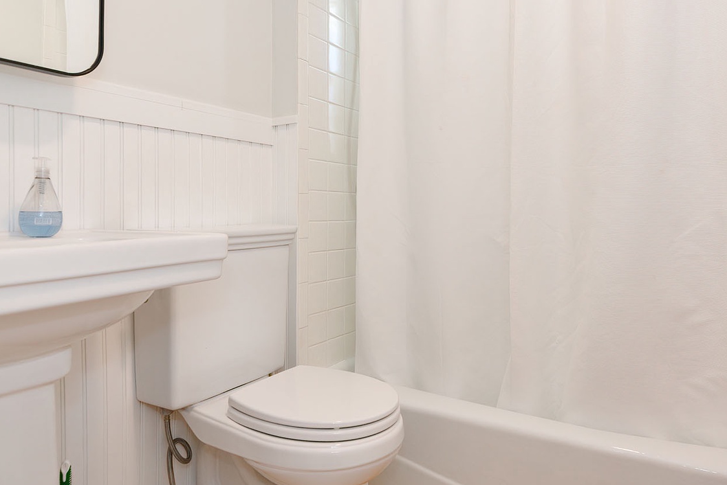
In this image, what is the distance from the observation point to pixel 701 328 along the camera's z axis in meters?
1.14

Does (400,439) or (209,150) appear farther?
(209,150)

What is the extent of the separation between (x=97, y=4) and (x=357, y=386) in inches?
42.6

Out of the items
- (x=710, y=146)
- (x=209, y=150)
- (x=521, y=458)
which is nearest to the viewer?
(x=710, y=146)

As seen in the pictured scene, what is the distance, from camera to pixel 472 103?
146 cm

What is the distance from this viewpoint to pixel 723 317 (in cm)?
111

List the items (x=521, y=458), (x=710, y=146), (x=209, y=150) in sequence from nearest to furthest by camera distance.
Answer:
1. (x=710, y=146)
2. (x=521, y=458)
3. (x=209, y=150)

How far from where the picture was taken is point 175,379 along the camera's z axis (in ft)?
4.29

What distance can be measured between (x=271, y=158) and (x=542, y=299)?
954mm

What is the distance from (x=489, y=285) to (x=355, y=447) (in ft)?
2.08

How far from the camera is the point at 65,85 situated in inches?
48.5

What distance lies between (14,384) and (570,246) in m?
1.19

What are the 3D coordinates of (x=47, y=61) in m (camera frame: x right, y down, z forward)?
(-0.67, -0.39, 1.18)

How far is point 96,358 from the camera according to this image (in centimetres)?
132

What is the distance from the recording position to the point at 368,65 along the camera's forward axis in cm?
164

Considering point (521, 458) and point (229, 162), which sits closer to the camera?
point (521, 458)

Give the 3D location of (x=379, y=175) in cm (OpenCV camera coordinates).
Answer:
(6, -21, 164)

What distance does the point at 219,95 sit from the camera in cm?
157

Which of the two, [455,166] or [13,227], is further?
[455,166]

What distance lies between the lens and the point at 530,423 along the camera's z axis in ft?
4.30

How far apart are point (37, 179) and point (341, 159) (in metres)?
0.91

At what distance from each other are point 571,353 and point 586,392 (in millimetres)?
100

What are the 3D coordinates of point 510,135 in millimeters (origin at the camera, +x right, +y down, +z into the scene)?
(413, -298, 1381)
